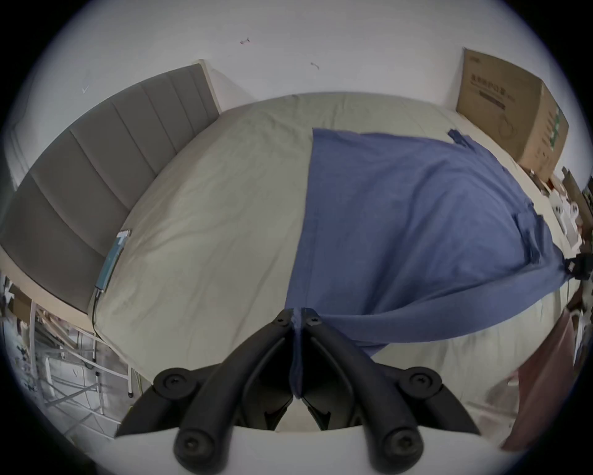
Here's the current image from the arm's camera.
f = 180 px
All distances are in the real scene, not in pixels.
Distance between point (292, 221) and point (345, 170) please
No need to be exact. Say it as you would aloud.
Answer:
One hundred thirty-six millimetres.
Taking 110 millimetres as the threshold, is point (239, 263) beyond it from the camera? Reply YES or NO.
Answer:
YES.
For this image, determine the depth of point (292, 221). No need to be exact. Say it as you would aloud.
Answer:
Two hundred thirty-three millimetres.
Work out which of point (345, 170) and point (274, 237) is closer to the camera.
Answer:
Point (274, 237).
Guess how far point (300, 162) is from the lens. No need to be exact. Say it as you would aloud.
Answer:
Three hundred twelve millimetres.
Depth estimate for point (275, 104), please. No need to be exact. Say it as you would aloud.
Answer:
Six hundred thirty-two millimetres.
I'm wondering how far point (300, 162) is from point (275, 104). No need to be exact. Say it as you would aloud.
Answer:
Five hundred sixty millimetres.
